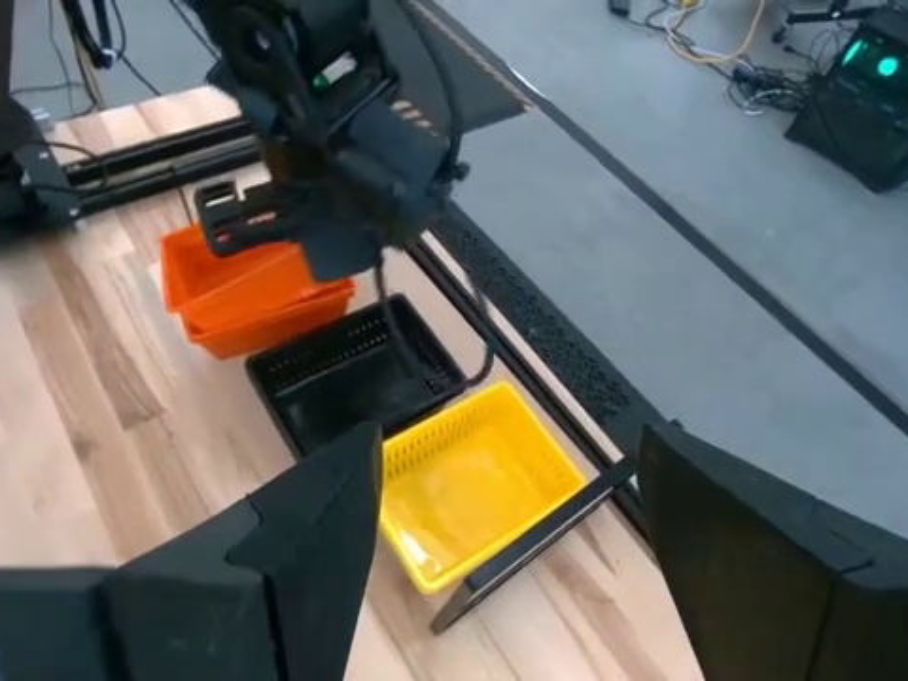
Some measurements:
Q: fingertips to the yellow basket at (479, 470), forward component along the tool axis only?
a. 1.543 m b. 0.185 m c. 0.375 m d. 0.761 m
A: c.
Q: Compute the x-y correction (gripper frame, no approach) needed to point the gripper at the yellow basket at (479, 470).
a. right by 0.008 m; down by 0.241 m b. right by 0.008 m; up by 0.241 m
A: a.
